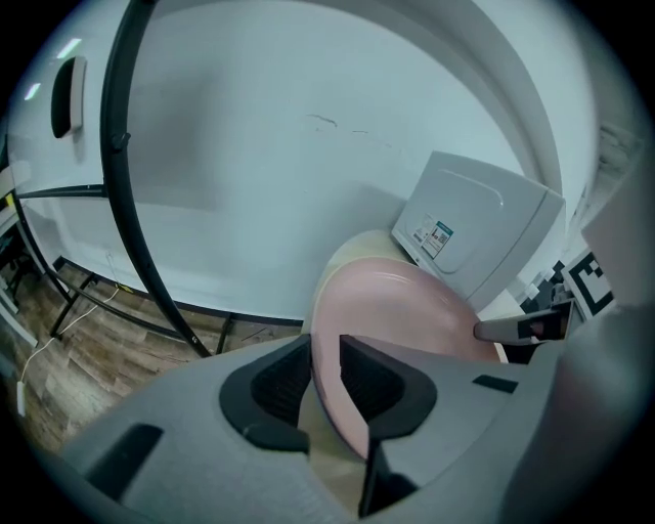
How far is point (234, 160) from where the picture was taken (cm)? Round it.
35
What's the range from the camera to point (395, 154) (cm)? Round it.
39
Could you work out the distance between point (310, 273) and point (259, 174) (cm)? Round it.
40
